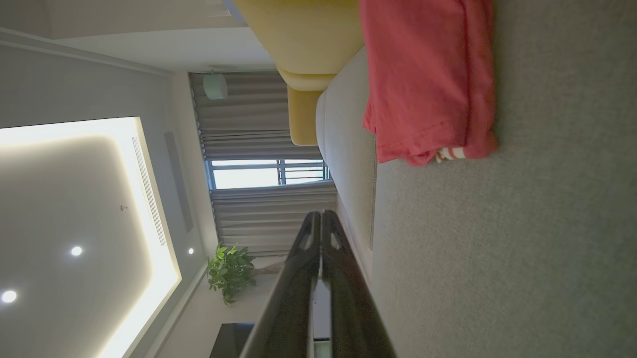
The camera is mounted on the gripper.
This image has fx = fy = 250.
Point [221, 41] is at a depth of 1.8m.
The range from the camera to point [199, 205] is 3.9m.
The distance between the lens and point [547, 338] is 0.1m.
The camera's distance to point [245, 143] comes out to 3.7m.
